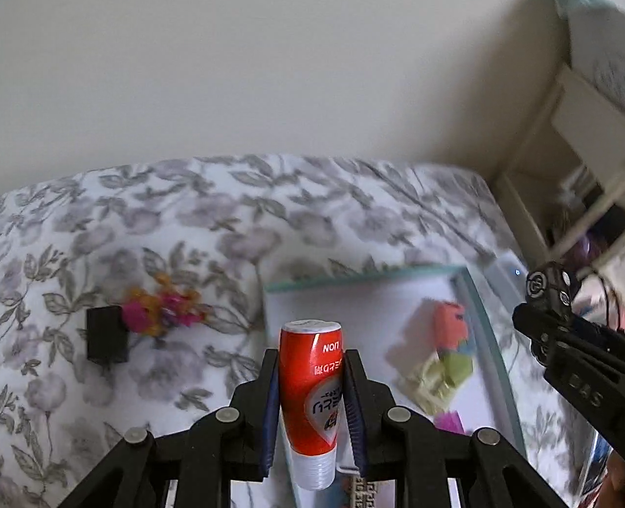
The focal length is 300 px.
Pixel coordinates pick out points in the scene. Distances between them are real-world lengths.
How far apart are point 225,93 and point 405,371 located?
0.405 metres

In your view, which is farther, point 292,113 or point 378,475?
point 292,113

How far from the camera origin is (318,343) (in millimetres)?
100

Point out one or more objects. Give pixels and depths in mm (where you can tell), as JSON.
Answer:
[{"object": "flowered bedcover", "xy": [41, 289]}, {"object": "red tube", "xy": [311, 386], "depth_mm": 98}, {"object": "black adapter", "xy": [105, 337], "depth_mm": 225}]

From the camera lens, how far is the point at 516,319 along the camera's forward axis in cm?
16.5

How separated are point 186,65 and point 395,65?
281mm

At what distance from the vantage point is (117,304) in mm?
271

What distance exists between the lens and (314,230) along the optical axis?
0.357m

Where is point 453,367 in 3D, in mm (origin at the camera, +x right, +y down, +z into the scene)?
(127, 99, 233)

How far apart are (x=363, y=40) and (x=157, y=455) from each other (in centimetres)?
44.2

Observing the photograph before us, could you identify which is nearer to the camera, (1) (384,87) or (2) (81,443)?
(2) (81,443)

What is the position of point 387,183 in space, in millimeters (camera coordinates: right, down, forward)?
(111, -106, 430)

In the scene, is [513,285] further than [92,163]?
No

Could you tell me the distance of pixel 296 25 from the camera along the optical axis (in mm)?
298

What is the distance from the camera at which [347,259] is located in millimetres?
340

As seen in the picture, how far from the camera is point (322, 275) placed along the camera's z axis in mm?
324

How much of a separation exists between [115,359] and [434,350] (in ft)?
1.050

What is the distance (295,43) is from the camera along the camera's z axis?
31.8cm
